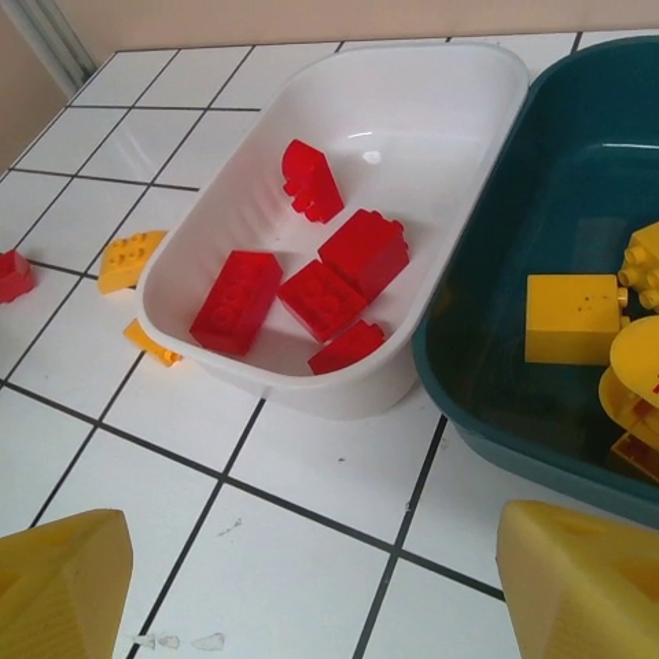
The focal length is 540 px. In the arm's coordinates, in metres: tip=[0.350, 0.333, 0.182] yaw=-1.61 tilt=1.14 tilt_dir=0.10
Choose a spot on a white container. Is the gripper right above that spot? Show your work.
White container: pixel (313, 391)
Where the gripper would land: (431, 658)
Offset right in the image ≈ -0.027 m
Offset up in the image ≈ 0.093 m
Image right, in the arm's axes = (cos(yaw), sin(yaw)) = (cos(-1.61), sin(-1.61)) = (-0.039, -0.999)
Image up, in the arm's axes = (-sin(yaw), cos(yaw)) = (0.999, -0.039)
Move = offset right · image right + offset up · image up = -0.027 · (-0.039, -0.999) + 0.093 · (0.999, -0.039) = (0.094, 0.023) m
Goal = tip + move = (0.350, 0.333) + (0.094, 0.023) = (0.444, 0.356) m
Distance to move = √(0.094² + 0.023²) = 0.097 m
Lined up (within 0.02 m)? 0.097 ≥ 0.02, so no
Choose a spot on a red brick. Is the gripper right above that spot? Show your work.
Red brick: pixel (6, 275)
Where the gripper would land: (431, 658)
Offset right in the image ≈ -0.278 m
Offset up in the image ≈ 0.264 m
Image right, in the arm's axes = (cos(yaw), sin(yaw)) = (cos(-1.61), sin(-1.61)) = (-0.039, -0.999)
Image up, in the arm's axes = (-sin(yaw), cos(yaw)) = (0.999, -0.039)
Move = offset right · image right + offset up · image up = -0.278 · (-0.039, -0.999) + 0.264 · (0.999, -0.039) = (0.275, 0.267) m
Goal = tip + move = (0.350, 0.333) + (0.275, 0.267) = (0.625, 0.600) m
Distance to move = √(0.275² + 0.267²) = 0.383 m
Lined up (within 0.02 m)? 0.383 ≥ 0.02, so no
